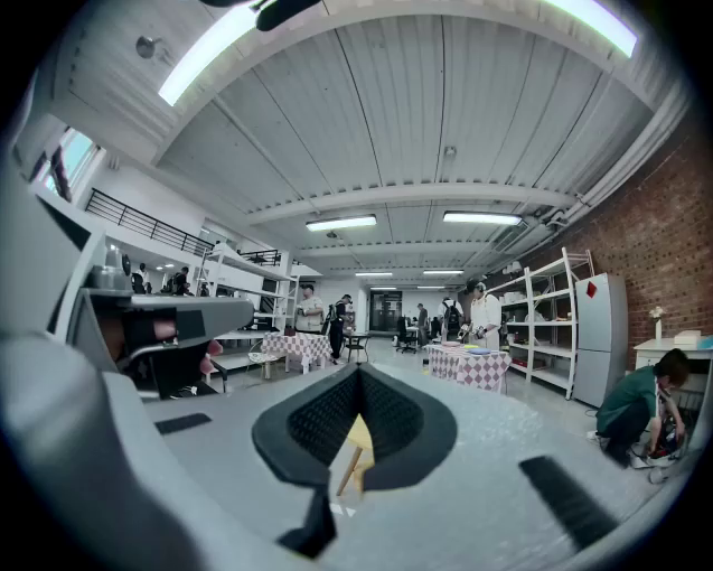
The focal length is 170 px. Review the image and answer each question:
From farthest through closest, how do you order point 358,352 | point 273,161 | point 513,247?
1. point 358,352
2. point 513,247
3. point 273,161

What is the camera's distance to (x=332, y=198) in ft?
7.477

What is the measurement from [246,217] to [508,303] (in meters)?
5.562

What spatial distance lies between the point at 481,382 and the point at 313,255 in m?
4.394

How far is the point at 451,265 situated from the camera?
4.871 m

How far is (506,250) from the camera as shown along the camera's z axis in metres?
2.915

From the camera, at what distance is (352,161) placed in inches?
67.68

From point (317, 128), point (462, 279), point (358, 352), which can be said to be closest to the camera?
point (317, 128)

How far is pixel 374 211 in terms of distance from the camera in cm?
269.5

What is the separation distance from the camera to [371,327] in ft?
21.360

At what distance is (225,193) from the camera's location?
7.056 ft

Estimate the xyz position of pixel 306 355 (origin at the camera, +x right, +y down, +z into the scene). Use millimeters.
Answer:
(-658, 917, 2078)

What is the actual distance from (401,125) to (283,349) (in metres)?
2.996

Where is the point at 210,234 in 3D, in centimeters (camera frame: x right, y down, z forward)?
(-743.0, -254.7, 685.0)

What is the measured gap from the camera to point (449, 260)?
4559 mm

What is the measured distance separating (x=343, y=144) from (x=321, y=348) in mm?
2671

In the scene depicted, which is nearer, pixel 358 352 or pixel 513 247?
pixel 513 247

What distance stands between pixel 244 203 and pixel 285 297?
2.096m

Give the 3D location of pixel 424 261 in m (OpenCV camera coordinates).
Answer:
(2.034, -0.713, 4.781)

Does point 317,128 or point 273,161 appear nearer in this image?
point 317,128

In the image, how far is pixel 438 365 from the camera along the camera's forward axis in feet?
5.299

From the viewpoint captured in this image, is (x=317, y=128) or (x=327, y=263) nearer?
(x=317, y=128)

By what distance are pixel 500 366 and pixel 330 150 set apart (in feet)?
9.362
